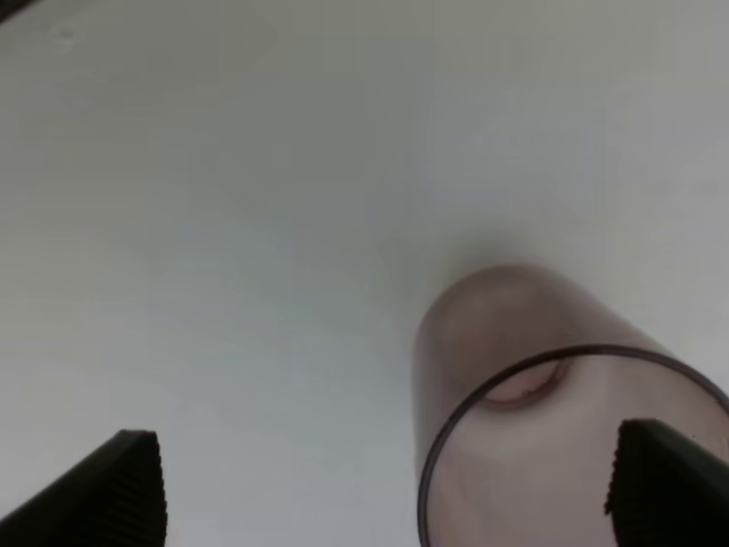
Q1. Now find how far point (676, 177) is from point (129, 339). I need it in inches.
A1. 7.6

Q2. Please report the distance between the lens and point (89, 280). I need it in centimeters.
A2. 23.9

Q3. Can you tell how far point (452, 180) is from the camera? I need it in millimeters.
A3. 230

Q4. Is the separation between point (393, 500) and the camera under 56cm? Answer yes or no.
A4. Yes.

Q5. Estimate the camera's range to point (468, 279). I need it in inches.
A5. 9.3

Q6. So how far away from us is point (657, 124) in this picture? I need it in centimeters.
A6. 22.4

